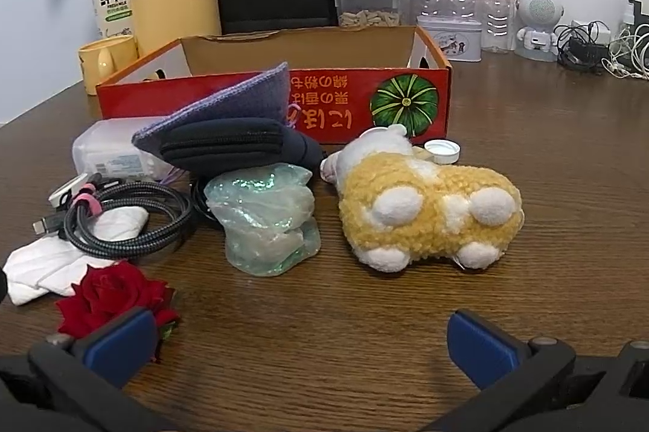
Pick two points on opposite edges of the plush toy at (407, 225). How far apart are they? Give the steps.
Real size: about 6.4 cm
Edges: (385, 272), (438, 164)
Apparent size = sqrt((438 - 385)^2 + (272 - 164)^2) = 120 px
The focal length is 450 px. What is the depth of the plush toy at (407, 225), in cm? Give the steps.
Depth = focal length * real size / apparent size = 450 * 6.4 / 120 = 24.0 cm
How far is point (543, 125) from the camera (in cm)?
41.9
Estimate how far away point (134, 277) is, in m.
0.21
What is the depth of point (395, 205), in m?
0.21
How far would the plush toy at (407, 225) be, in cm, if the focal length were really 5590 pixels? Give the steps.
Depth = focal length * real size / apparent size = 5590 * 6.4 / 120 = 298.1 cm
